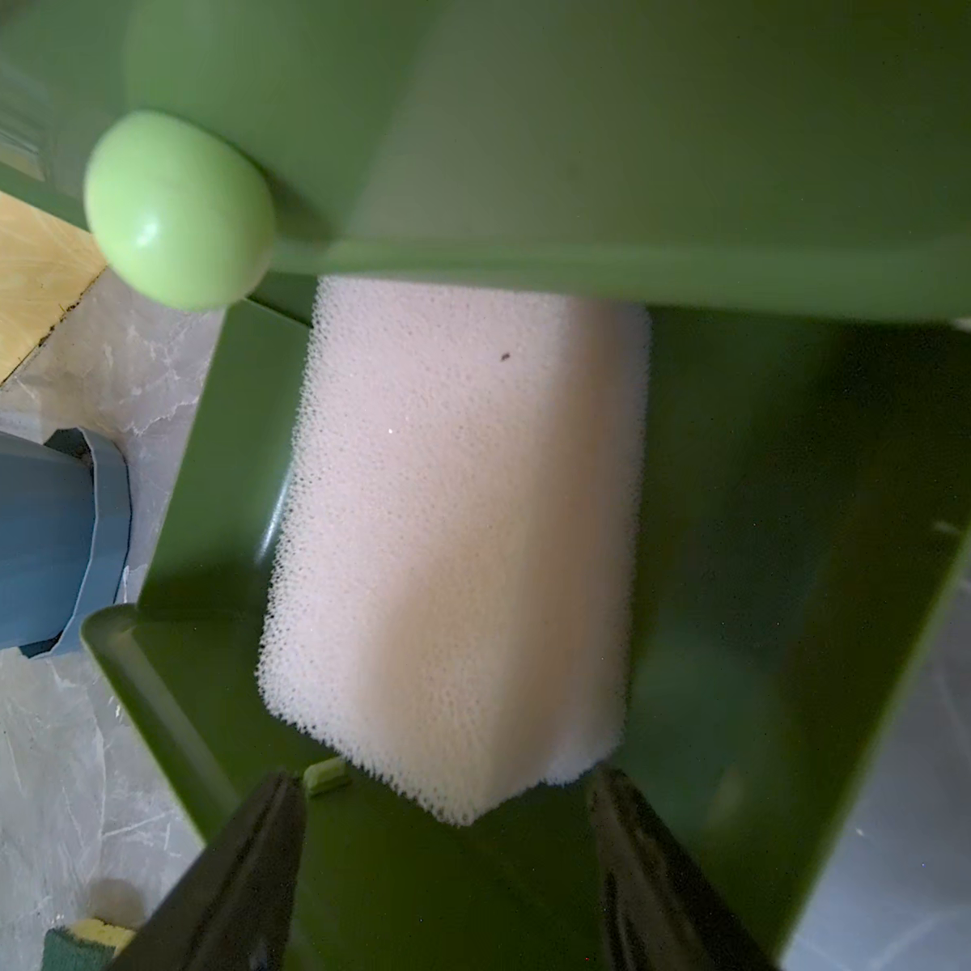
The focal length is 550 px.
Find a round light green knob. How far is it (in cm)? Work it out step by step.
Location: (181, 214)
Edge pixels: (139, 291), (216, 138)
Span in pixels = √((216 - 139)² + (291 - 138)²) = 171 px
Real span ≈ 2.0 cm
Depth = focal length × real span / span in pixels = 550 × 2.0 / 171 = 6.4 cm
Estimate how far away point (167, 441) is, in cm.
30.8
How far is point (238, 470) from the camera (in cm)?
20.4
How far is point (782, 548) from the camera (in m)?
0.124
